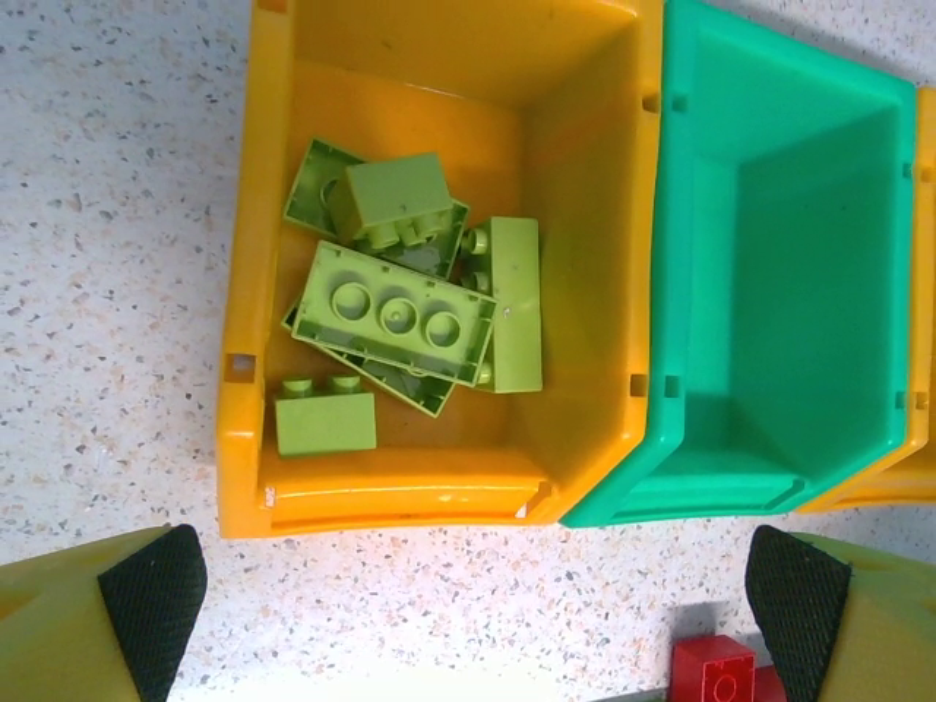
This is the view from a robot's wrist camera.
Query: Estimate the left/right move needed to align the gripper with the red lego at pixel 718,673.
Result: right 115 mm
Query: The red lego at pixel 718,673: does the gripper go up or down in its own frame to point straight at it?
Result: down
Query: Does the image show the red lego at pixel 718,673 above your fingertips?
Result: no
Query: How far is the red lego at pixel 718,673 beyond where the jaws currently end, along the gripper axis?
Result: around 101 mm
